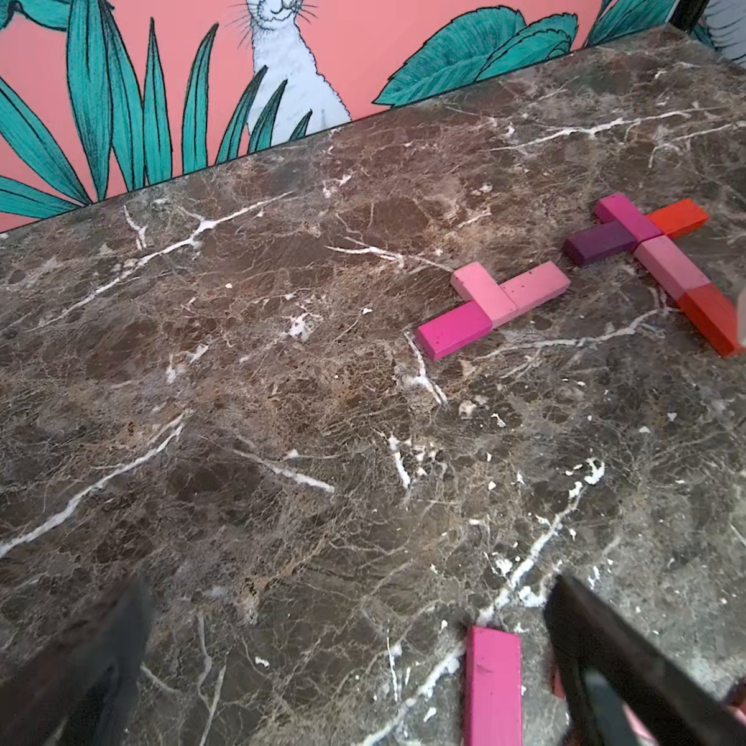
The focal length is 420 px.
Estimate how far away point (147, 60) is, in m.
0.42
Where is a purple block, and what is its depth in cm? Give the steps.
Position in the image: (607, 239)
Edges: (565, 252), (631, 233)
Apparent span = √((631 − 565)² + (252 − 233)²) = 69 px
True span ≈ 6.7 cm
Distance = focal length × true span / apparent span = 420 × 6.7 / 69 = 40.8 cm
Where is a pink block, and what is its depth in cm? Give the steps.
Position in the image: (495, 648)
Edges: (465, 686), (521, 686)
Apparent span = 521 − 465 = 56 px
True span ≈ 3.2 cm
Distance = focal length × true span / apparent span = 420 × 3.2 / 56 = 24.0 cm
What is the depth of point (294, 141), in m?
0.51
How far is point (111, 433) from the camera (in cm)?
33.5
